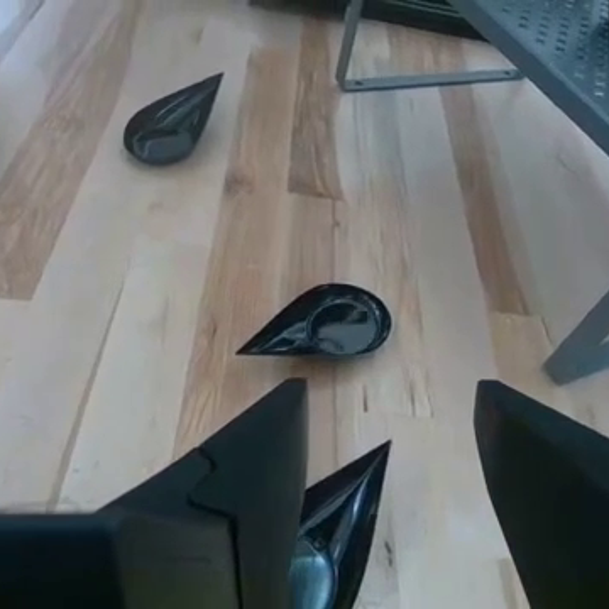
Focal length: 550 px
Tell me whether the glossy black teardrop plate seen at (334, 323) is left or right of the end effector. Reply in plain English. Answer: Measured against the claw, the glossy black teardrop plate seen at (334, 323) lies left.
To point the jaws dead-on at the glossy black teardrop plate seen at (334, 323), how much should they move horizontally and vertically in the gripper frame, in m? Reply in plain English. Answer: To line the gripper up with the glossy black teardrop plate seen at (334, 323) in its own frame, it should move 0.014 m to the left and 0.057 m down.
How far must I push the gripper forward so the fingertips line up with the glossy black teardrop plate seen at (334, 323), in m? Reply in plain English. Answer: Along where the gripper points, the separation between its tips and the glossy black teardrop plate seen at (334, 323) is 0.183 m.
